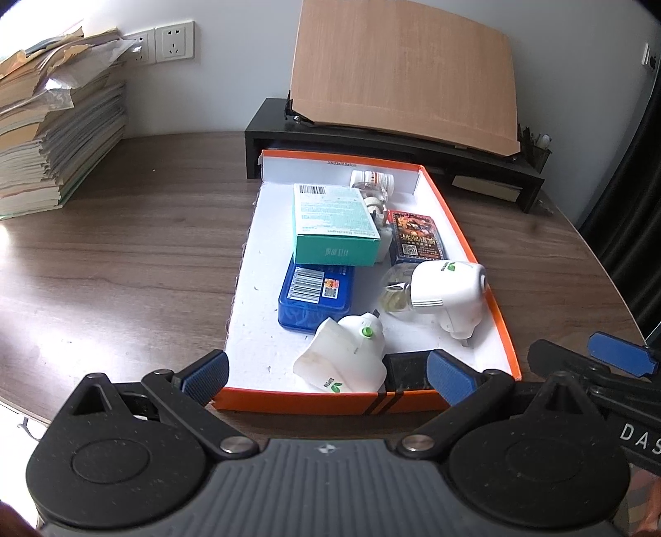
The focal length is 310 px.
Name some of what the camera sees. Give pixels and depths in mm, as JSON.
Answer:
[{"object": "glossy blue plastic case", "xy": [316, 294], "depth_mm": 241}, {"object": "orange cardboard tray", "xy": [464, 245], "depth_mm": 291}, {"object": "teal carton", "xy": [333, 226], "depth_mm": 247}, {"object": "white cap", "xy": [372, 179], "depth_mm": 385}, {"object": "black plug adapter", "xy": [407, 367], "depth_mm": 209}, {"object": "dark wood-grain table", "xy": [123, 264], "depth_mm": 282}]

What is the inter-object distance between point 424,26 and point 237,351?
54.2 cm

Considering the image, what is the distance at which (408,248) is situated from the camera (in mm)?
315

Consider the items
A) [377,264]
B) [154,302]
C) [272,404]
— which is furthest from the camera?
[377,264]

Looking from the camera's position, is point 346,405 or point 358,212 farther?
point 358,212

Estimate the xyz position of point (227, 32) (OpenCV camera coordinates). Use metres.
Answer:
(-0.186, -0.458, 0.404)

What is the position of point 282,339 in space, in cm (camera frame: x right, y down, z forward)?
(-3.8, 4.7, 24.6)

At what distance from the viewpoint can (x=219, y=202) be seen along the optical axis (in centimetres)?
37.0

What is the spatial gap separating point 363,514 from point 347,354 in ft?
0.499

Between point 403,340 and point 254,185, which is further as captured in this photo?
point 254,185

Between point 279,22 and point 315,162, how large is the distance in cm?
31.1

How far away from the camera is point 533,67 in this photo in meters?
0.426

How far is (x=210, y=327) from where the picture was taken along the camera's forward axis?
0.247m

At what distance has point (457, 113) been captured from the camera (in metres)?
0.402

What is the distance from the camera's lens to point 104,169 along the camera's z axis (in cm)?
42.4

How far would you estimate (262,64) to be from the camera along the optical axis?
1.502 feet

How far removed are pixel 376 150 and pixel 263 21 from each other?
0.339 metres

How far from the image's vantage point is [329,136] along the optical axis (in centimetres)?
37.2
